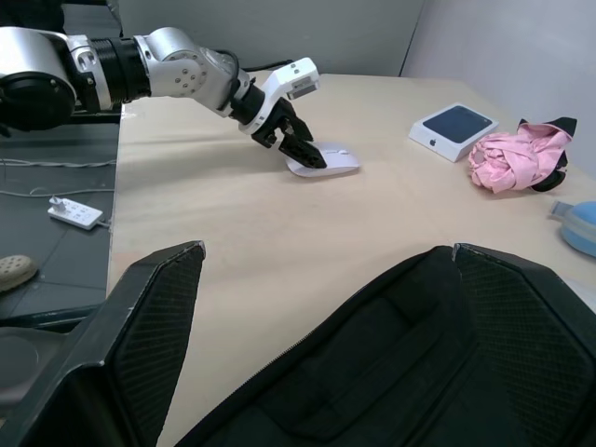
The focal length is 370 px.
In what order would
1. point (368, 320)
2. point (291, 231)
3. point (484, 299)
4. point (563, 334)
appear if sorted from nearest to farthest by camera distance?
point (563, 334)
point (484, 299)
point (368, 320)
point (291, 231)

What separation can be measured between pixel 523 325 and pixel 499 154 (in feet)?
1.79

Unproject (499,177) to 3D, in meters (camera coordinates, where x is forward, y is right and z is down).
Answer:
(0.536, 0.300, -0.064)

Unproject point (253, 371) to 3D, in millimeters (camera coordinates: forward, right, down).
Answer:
(293, -35, 121)

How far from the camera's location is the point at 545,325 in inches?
2.63

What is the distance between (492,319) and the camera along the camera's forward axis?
3.31 inches

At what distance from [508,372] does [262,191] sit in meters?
0.40

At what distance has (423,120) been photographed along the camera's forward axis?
65.1cm

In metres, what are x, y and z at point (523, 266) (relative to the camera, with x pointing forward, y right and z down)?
(0.076, 0.048, 0.010)

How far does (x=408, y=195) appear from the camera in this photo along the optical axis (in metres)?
0.51

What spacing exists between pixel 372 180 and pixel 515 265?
458 millimetres

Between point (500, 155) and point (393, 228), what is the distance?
0.23 meters

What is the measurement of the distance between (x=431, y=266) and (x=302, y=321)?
13.9cm

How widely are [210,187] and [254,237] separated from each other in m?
0.10

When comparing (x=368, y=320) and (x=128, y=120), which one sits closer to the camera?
(x=368, y=320)

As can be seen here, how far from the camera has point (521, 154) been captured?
0.54 meters

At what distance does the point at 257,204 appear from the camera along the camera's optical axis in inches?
17.37

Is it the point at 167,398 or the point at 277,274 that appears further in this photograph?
the point at 277,274

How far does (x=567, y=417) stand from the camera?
0.201 ft

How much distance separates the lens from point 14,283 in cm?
112.7

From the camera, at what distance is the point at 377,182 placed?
524mm

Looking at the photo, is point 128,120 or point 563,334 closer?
point 563,334

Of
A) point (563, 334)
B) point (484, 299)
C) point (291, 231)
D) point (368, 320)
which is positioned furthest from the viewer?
point (291, 231)
